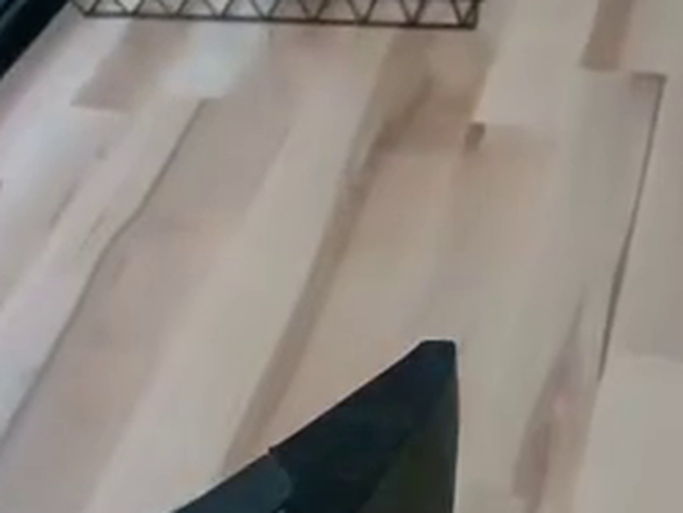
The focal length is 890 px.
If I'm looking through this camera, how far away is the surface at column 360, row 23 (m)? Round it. Roughly 0.48 m
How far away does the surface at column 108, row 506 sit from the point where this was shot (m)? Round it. Roughly 0.35 m
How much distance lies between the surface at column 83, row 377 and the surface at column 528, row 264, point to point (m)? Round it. Roughly 0.19 m
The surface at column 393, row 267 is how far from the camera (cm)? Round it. Roughly 38 cm
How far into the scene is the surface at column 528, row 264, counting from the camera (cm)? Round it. Roughly 36 cm
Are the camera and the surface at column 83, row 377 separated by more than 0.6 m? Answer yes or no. No
